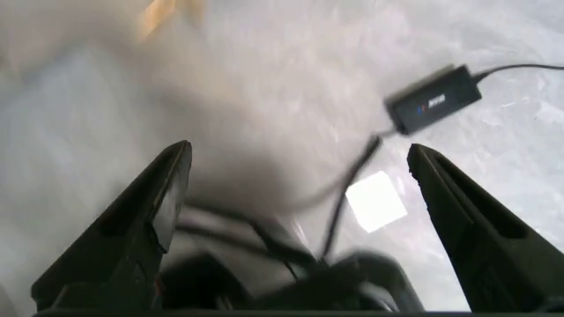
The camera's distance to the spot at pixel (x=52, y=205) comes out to 818 millimetres.
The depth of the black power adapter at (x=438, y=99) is 700 millimetres.
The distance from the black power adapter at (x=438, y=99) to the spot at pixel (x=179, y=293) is 723 millimetres.
